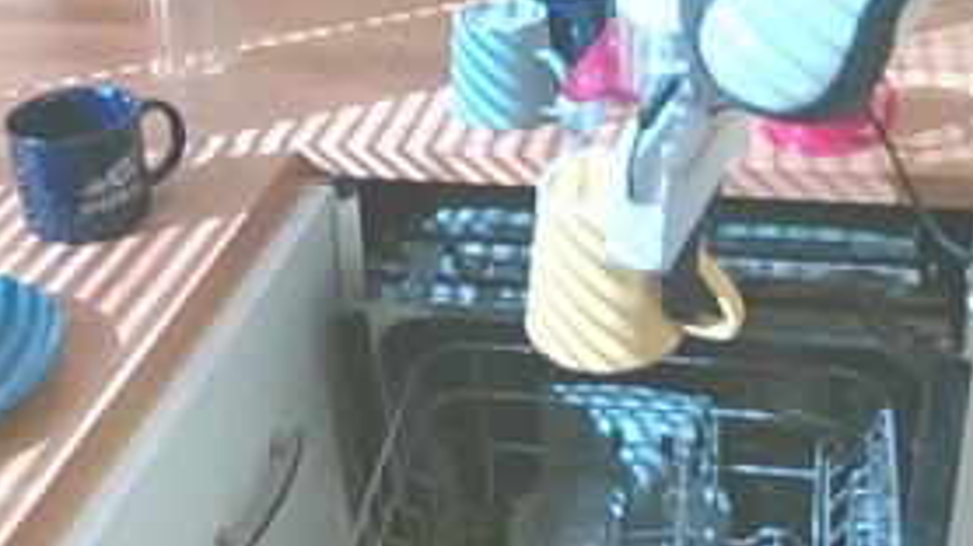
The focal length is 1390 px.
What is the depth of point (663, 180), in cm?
74.5
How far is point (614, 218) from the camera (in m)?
0.77
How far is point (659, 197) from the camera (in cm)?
74.9
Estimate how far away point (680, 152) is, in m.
0.76
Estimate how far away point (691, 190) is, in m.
0.79
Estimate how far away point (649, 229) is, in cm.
76.0
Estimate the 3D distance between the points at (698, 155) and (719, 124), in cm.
3.4
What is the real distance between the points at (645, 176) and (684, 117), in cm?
4.3
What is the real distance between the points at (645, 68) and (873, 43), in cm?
18.3
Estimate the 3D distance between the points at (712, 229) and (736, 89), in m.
0.25
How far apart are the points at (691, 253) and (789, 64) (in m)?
0.27
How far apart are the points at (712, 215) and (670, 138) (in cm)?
13.5
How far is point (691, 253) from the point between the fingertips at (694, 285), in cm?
4.5
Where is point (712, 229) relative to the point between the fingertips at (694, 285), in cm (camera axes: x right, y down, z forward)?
0.5, -3.9, -2.8
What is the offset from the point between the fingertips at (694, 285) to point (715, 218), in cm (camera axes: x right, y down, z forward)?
0.6, -4.6, -3.1
